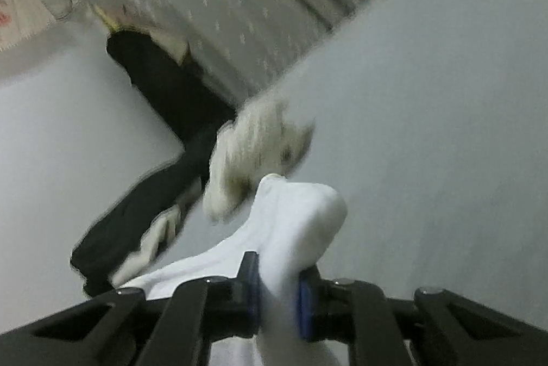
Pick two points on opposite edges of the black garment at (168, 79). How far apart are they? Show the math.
True span ≈ 34.0 cm
Endpoints: (146, 99), (183, 67)
Span in the image = √((183 - 146)² + (99 - 67)²) = 49 px
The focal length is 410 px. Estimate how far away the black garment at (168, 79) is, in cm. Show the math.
Depth = focal length × true span / span in the image = 410 × 34.0 / 49 = 284.5 cm
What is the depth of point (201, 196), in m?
1.117
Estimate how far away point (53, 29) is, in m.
2.411
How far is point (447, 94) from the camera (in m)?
0.423
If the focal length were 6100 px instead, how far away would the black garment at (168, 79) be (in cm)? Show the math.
Depth = focal length × true span / span in the image = 6100 × 34.0 / 49 = 4232.7 cm
